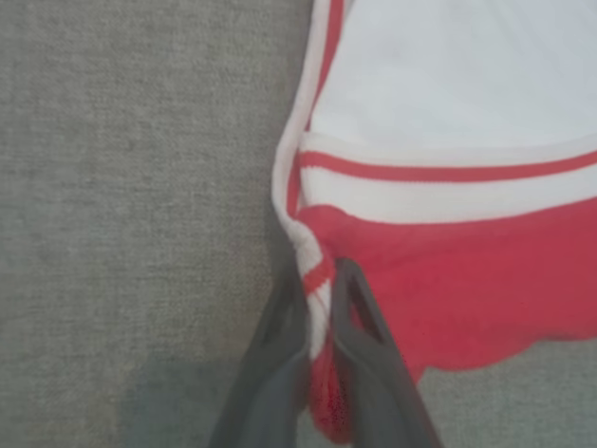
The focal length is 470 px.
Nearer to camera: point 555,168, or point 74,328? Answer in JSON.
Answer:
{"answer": "point 74,328"}
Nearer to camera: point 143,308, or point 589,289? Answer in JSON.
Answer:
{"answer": "point 143,308"}
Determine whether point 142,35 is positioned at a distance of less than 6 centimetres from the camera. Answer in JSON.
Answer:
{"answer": false}
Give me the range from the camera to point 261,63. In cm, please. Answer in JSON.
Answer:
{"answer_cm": 12.8}
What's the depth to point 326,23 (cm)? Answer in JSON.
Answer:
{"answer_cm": 13.3}
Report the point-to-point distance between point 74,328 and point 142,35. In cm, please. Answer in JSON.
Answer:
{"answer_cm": 7.5}
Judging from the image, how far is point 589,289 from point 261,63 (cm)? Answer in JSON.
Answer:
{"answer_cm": 12.1}
